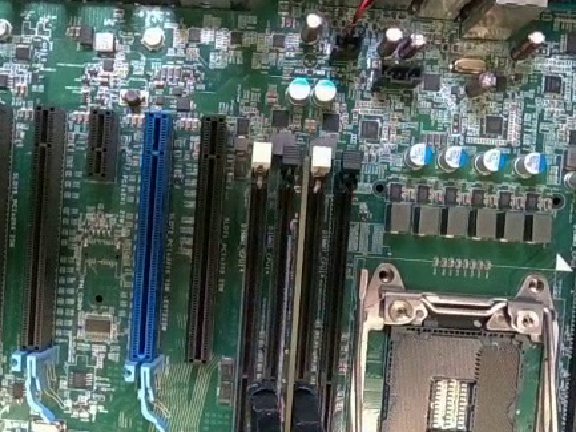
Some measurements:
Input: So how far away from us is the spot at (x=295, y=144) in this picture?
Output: 19.9 cm.
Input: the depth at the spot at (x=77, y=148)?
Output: 19.4 cm.
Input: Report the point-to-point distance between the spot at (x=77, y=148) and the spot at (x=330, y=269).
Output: 10.5 cm.
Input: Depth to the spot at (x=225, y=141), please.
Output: 19.2 cm.
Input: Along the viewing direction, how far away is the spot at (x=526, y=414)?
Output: 20.0 cm.
